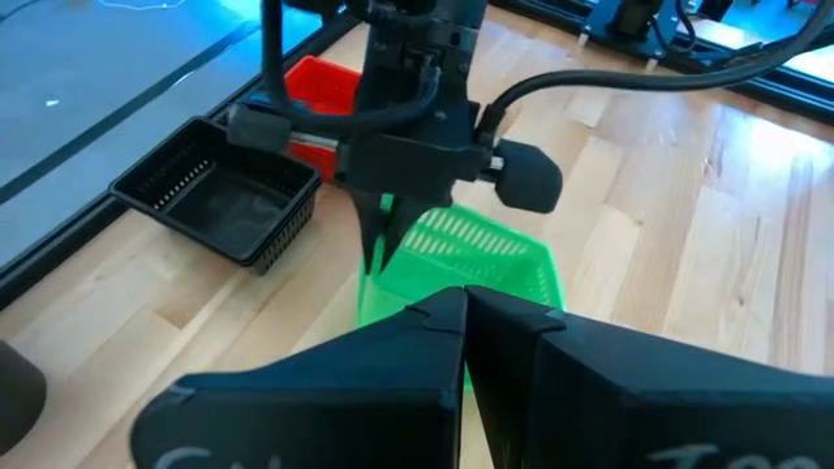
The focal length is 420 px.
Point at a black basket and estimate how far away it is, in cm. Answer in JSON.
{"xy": [219, 210], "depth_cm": 41.1}
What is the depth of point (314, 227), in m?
0.408
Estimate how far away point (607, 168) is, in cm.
46.9
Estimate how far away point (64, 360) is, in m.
0.326
